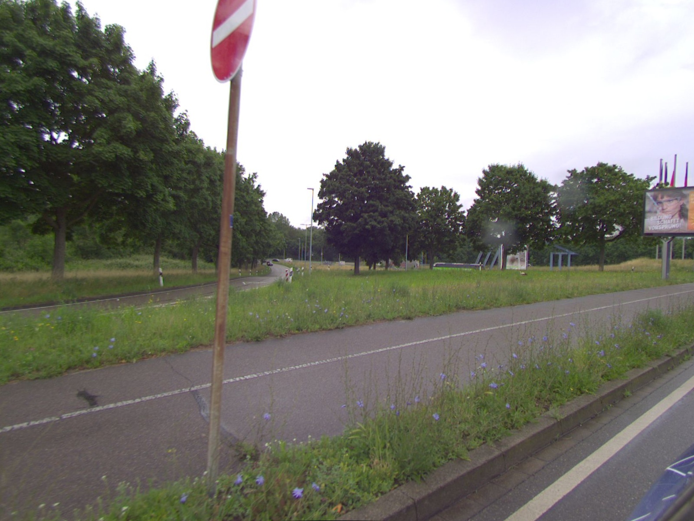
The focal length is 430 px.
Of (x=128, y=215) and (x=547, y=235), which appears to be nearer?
(x=128, y=215)

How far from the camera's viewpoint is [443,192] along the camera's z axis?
2464 inches

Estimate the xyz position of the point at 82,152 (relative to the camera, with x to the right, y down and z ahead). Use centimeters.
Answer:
(-1065, -417, 1699)

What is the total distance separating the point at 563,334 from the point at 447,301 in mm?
2889

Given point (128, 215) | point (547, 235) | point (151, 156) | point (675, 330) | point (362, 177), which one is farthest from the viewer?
point (547, 235)

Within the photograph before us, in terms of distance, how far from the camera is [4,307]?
22.4 ft

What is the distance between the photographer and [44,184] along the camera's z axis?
56.2 ft

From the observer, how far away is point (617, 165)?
167 feet

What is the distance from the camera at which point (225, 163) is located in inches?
1304

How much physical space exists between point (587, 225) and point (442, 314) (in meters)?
50.7

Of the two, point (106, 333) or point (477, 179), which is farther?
point (477, 179)

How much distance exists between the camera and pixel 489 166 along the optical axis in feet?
189

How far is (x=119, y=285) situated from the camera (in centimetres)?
2269

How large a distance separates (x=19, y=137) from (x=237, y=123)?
17.8 metres

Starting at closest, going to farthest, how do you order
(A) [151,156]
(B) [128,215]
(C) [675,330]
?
(C) [675,330] → (A) [151,156] → (B) [128,215]

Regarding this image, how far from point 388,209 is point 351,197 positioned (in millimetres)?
4289

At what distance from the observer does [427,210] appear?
194ft

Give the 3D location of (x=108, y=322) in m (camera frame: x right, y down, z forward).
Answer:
(-3.96, 1.00, 7.05)

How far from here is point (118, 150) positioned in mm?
16757

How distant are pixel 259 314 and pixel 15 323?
387 cm

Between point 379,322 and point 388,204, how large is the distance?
39.1 metres

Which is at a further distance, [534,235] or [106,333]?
[534,235]

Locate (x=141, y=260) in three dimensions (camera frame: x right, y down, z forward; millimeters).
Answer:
(-36599, -61, 75639)
